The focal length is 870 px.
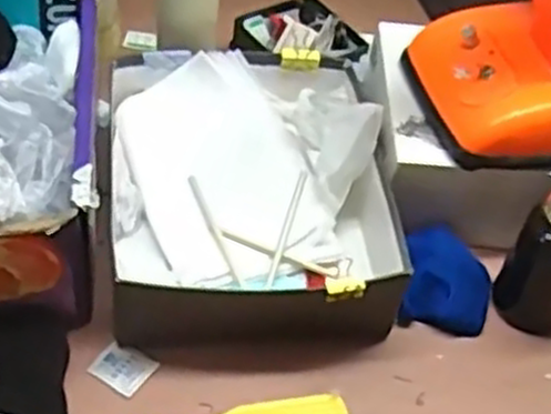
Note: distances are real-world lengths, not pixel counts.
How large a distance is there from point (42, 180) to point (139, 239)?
142 millimetres

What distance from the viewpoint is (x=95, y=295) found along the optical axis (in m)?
0.78

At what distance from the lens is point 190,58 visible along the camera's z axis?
924 mm

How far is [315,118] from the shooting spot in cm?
87.3

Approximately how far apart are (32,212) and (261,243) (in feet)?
0.78

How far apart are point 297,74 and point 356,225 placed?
0.18 m

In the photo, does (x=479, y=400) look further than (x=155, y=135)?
No

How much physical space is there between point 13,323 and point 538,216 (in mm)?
477

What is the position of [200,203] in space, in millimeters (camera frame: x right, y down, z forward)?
(-76, -3, 867)

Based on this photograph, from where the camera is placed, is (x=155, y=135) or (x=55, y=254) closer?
(x=55, y=254)

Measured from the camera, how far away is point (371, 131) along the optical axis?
840 millimetres

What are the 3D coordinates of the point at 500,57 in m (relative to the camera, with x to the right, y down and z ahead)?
(0.210, -0.139, 0.831)

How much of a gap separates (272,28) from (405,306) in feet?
1.32

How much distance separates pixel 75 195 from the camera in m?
0.69

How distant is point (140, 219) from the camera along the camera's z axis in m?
0.85

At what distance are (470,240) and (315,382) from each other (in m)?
0.22

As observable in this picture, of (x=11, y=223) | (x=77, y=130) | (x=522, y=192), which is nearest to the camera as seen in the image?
(x=11, y=223)

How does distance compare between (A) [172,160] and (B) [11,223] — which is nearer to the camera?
(B) [11,223]

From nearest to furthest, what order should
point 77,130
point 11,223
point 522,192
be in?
point 11,223
point 77,130
point 522,192

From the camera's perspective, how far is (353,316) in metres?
0.74

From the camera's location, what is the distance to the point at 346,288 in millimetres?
718

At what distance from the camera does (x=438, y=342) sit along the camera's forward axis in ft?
2.71

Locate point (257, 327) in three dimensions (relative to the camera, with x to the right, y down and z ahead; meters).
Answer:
(-0.016, 0.105, 0.743)
